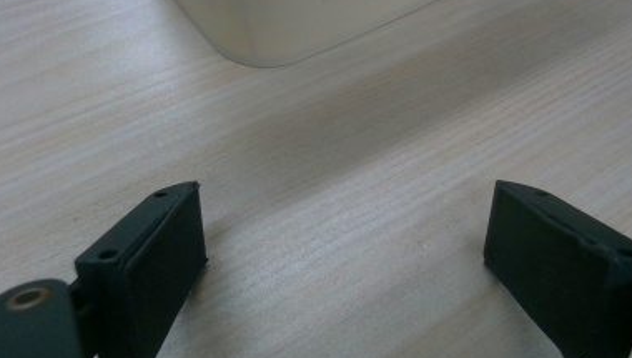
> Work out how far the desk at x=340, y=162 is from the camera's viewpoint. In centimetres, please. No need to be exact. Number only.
12
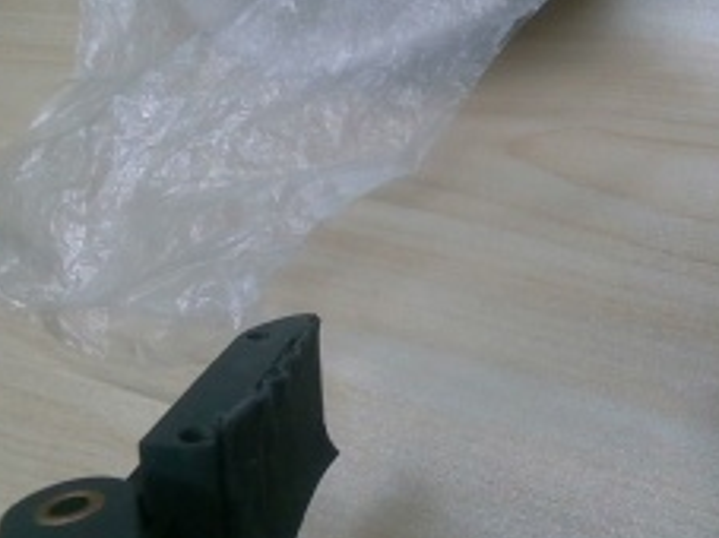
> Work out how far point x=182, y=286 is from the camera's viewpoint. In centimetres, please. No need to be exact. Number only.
16
